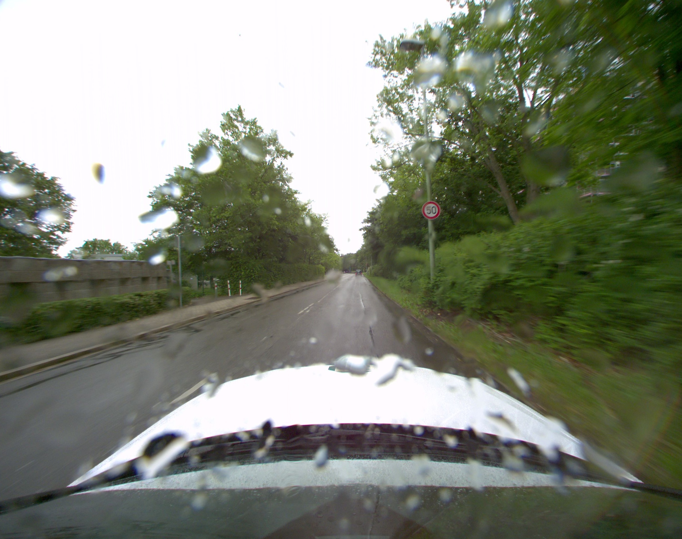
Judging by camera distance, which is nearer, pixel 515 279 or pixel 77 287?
pixel 515 279

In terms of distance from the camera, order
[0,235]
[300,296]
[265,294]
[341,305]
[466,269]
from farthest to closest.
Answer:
[0,235] > [265,294] > [300,296] > [341,305] > [466,269]

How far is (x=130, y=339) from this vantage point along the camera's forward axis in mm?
6356

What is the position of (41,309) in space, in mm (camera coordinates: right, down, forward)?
(-7428, 1000, 6234)

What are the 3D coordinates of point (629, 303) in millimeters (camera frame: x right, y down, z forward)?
(3014, 372, 2710)

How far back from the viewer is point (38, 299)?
6.96 metres

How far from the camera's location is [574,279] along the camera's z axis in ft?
11.4

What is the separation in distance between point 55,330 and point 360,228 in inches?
1157

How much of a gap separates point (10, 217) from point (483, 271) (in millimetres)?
37349

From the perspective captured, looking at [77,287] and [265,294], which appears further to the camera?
[265,294]

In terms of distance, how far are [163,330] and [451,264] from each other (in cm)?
865

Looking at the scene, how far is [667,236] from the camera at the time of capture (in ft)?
8.01

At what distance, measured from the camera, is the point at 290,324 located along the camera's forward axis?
7.26 meters

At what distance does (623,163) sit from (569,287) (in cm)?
164

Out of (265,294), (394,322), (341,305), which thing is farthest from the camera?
(265,294)

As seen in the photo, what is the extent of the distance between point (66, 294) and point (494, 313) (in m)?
11.8

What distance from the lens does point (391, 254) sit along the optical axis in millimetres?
23101

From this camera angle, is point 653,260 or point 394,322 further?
point 394,322

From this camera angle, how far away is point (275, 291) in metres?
19.8

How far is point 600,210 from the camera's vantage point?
3.50 m

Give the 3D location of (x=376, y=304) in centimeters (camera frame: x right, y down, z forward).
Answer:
(133, 156, 1121)

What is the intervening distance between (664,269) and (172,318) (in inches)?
437

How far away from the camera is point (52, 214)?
23323mm
